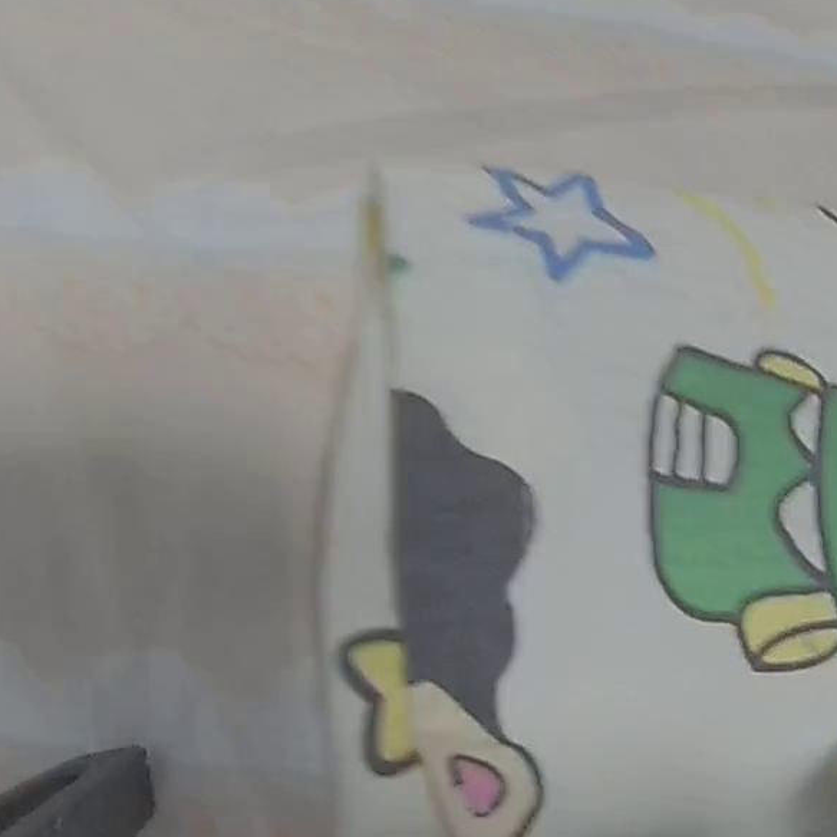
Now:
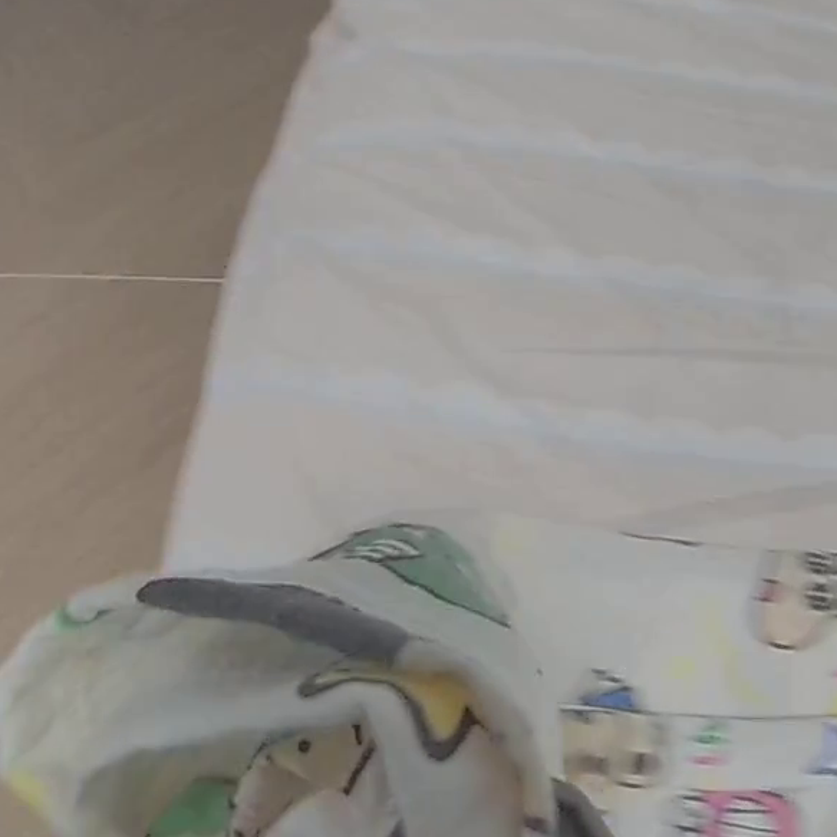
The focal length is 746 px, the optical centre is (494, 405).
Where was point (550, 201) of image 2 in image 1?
out of view
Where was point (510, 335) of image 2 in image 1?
out of view
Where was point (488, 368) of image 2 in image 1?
out of view
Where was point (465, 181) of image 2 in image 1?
out of view
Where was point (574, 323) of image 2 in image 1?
out of view
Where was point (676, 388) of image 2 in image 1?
out of view
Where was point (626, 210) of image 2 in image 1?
out of view
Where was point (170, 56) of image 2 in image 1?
out of view
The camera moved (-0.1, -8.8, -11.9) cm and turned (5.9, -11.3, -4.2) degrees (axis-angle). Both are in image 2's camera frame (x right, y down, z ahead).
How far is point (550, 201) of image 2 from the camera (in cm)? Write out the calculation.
In image 1: out of view, so can't triangulate
Depth by eye ≈ 34.2 cm
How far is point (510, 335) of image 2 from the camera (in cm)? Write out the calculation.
In image 1: out of view, so can't triangulate
Depth by eye ≈ 30.5 cm
